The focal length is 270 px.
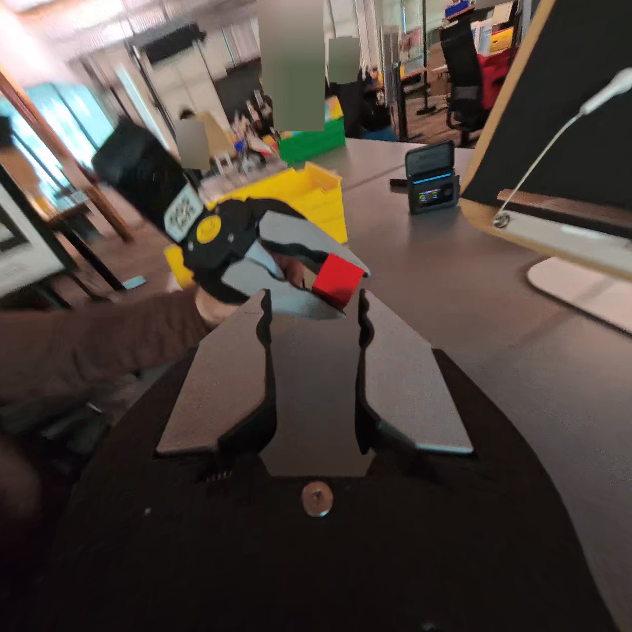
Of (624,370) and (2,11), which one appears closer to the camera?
(624,370)

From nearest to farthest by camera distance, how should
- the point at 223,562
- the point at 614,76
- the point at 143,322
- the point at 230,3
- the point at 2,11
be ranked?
1. the point at 223,562
2. the point at 614,76
3. the point at 143,322
4. the point at 2,11
5. the point at 230,3

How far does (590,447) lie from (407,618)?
20.1 cm

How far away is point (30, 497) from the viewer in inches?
12.44

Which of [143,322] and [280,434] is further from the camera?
[143,322]

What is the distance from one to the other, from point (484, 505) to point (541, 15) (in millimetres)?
330

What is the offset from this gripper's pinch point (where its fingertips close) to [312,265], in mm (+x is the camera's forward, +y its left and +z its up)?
(73, 3, 29)

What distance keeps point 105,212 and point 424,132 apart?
16.437 ft

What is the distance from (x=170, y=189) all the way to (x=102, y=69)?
6950mm

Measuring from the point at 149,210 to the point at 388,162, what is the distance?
2.395 ft

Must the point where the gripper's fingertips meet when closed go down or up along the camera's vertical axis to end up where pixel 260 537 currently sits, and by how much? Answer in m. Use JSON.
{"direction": "down", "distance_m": 0.051}

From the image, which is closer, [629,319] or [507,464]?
[507,464]

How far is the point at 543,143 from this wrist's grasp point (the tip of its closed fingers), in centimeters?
20.7

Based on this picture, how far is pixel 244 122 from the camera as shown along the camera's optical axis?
4.178m

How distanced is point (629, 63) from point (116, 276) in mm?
4177

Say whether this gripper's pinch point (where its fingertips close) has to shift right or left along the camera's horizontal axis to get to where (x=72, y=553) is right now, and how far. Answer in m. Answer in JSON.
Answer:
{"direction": "left", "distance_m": 0.042}

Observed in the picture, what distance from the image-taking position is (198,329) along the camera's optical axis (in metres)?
0.333

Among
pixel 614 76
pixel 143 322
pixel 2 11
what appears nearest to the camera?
pixel 614 76

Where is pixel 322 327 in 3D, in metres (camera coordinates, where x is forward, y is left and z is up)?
(0.317, -0.008, -0.013)

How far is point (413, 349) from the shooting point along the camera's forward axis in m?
0.093

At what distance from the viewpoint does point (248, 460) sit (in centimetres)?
5.9

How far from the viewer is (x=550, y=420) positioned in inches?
6.99

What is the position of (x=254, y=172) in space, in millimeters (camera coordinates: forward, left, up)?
(1304, 300, 707)

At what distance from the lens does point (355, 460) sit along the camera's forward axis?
195 millimetres

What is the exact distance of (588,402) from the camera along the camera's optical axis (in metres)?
0.179

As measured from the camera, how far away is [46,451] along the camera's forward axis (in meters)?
1.028

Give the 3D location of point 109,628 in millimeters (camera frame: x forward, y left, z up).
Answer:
(36, 28, -43)
